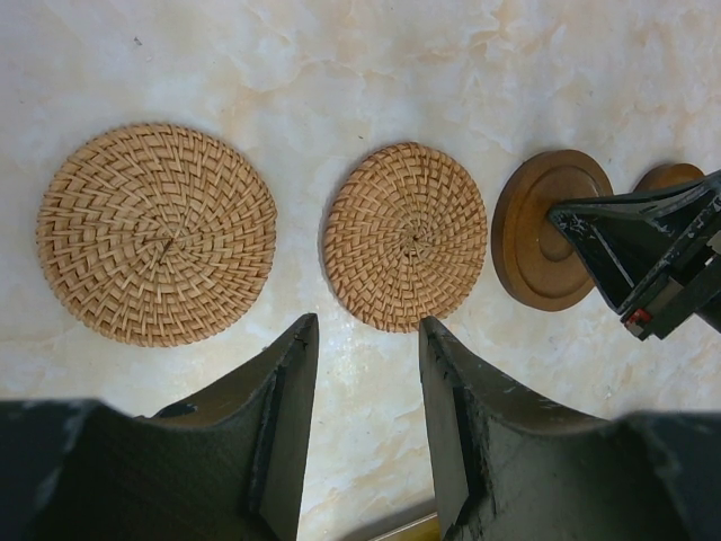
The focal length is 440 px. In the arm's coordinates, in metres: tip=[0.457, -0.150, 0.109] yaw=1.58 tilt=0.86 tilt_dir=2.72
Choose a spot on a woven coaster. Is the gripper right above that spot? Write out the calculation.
Woven coaster: at (156, 231)
Going straight down, the gripper lands at: (297, 291)
Offset right in the image ≈ -0.066 m
Offset up in the image ≈ 0.033 m
Image right, in the arm's axes = (cos(yaw), sin(yaw)) = (cos(1.58), sin(1.58)) = (-0.009, 1.000)
Image up, in the arm's axes = (-sin(yaw), cos(yaw)) = (-1.000, -0.009)
Move = offset right × image right + offset up × image up = -0.066 × (-0.009, 1.000) + 0.033 × (-1.000, -0.009) = (-0.032, -0.066) m
New position = tip + move = (0.457, -0.150) + (-0.032, -0.066) = (0.425, -0.216) m
Distance to move = √((-0.032)² + (-0.066)²) = 0.073 m
Lined up (within 0.02 m)? 0.073 ≥ 0.02, so no
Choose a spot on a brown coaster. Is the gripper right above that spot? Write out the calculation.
Brown coaster: at (539, 269)
Going straight down, the gripper lands at: (297, 291)
Offset right in the image ≈ 0.166 m
Offset up in the image ≈ 0.002 m
Image right, in the arm's axes = (cos(yaw), sin(yaw)) = (cos(1.58), sin(1.58)) = (-0.009, 1.000)
Image up, in the arm's axes = (-sin(yaw), cos(yaw)) = (-1.000, -0.009)
Move = offset right × image right + offset up × image up = 0.166 × (-0.009, 1.000) + 0.002 × (-1.000, -0.009) = (-0.003, 0.166) m
New position = tip + move = (0.457, -0.150) + (-0.003, 0.166) = (0.454, 0.016) m
Distance to move = √((-0.003)² + 0.166²) = 0.166 m
Lined up (within 0.02 m)? 0.166 ≥ 0.02, so no
